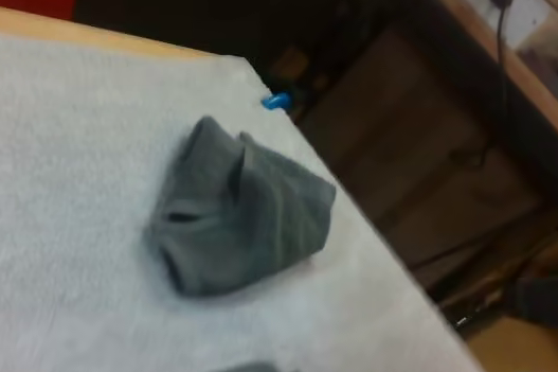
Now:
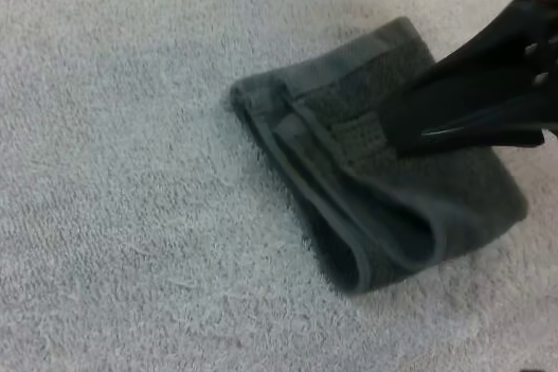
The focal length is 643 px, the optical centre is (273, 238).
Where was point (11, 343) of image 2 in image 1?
out of view
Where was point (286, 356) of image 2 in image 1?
out of view
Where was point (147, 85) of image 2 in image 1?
out of view
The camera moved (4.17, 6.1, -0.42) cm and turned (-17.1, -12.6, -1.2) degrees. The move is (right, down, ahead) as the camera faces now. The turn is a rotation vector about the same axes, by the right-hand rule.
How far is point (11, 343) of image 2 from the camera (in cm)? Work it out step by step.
Same point in image 1: out of view, so can't triangulate
Depth by eye ~ 24.9 cm
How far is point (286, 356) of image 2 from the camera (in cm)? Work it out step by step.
Same point in image 1: out of view, so can't triangulate
Depth by eye ~ 30.3 cm
